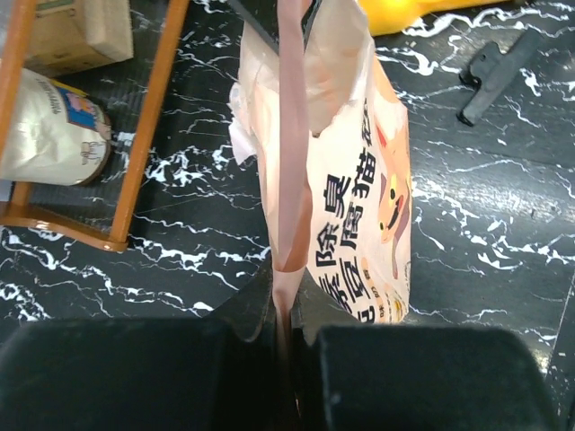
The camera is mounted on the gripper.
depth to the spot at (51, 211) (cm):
48.3
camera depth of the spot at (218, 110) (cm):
42.2
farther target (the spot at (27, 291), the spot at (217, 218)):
spot at (27, 291)
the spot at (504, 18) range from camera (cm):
34.4
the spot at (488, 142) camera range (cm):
34.7
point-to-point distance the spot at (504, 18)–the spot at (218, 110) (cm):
31.6
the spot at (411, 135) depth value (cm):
36.5
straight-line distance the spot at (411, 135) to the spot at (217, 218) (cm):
23.8
